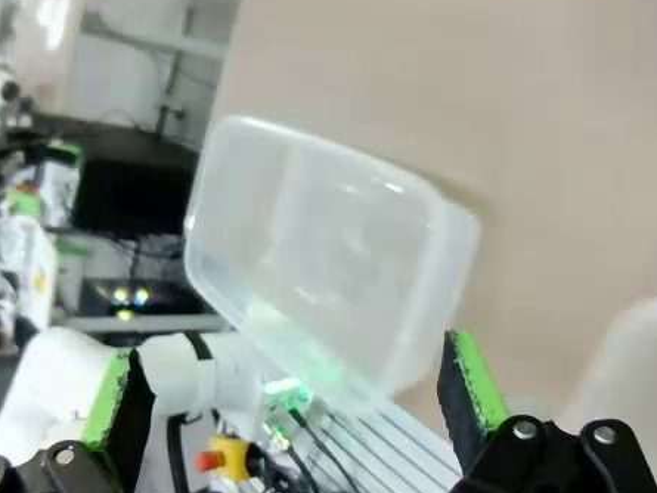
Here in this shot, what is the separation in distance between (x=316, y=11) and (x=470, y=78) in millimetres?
256

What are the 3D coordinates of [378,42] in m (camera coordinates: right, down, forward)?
(0.058, -0.224, 0.562)

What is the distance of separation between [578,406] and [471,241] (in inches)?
6.80

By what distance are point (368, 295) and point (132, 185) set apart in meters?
1.42

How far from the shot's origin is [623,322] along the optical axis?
0.37 meters

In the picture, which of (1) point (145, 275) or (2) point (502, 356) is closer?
(2) point (502, 356)

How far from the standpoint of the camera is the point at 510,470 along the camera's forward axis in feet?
0.31

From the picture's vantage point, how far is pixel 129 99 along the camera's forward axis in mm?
2714

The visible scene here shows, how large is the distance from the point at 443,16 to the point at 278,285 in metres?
0.37

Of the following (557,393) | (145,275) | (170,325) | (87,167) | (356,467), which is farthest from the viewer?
(145,275)

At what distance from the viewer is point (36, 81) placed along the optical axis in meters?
1.65

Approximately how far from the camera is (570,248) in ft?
1.34

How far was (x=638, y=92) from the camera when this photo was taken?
365 millimetres

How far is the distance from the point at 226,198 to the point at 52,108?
1148 millimetres

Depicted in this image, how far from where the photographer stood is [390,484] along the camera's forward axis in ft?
2.25

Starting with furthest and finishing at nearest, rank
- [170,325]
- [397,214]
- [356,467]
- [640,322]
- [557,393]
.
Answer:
1. [170,325]
2. [356,467]
3. [397,214]
4. [557,393]
5. [640,322]

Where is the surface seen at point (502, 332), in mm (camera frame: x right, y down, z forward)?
(153, 76, 450)

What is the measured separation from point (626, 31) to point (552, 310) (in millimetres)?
238

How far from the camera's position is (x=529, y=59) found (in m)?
0.43

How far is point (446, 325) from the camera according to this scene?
1.593 ft

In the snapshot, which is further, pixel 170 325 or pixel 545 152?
pixel 170 325

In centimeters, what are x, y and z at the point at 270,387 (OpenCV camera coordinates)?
(-8.0, 20.2, 74.8)
